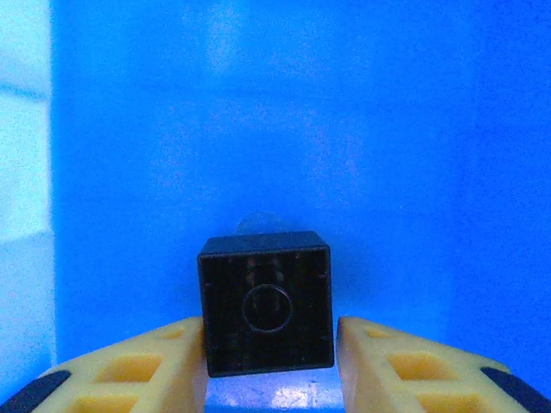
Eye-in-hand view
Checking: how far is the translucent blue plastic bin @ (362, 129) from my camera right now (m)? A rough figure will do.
The depth is 0.10 meters.
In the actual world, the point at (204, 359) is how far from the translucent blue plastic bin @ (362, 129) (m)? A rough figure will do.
Just about 0.08 meters.
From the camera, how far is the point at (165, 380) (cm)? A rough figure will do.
Approximately 6 centimeters.
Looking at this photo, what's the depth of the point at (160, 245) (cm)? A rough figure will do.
I'd say 10 centimeters.
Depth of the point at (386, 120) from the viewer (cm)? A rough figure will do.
Roughly 10 centimeters from the viewpoint.
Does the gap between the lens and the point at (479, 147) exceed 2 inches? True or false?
True
